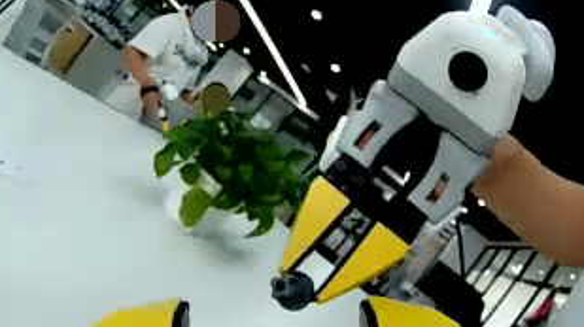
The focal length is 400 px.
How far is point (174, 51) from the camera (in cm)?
167.0
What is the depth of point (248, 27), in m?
5.608
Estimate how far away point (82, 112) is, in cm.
106.0
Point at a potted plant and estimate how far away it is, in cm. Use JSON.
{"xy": [239, 172], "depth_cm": 82.3}
